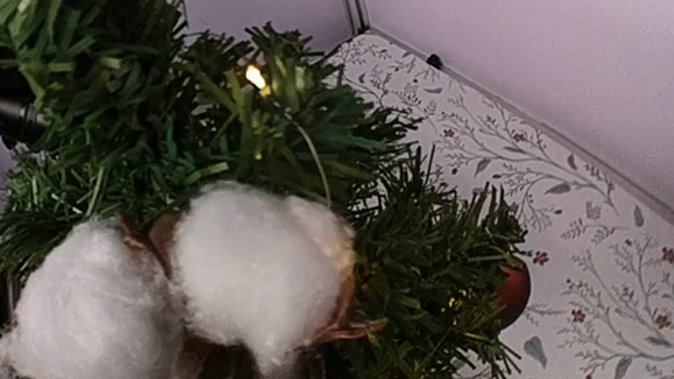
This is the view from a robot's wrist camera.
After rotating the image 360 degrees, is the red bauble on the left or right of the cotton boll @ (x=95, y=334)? right
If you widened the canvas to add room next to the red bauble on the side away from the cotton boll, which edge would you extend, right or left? right
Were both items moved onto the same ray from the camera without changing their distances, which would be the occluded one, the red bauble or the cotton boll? the red bauble
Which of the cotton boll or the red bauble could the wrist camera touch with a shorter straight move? the cotton boll
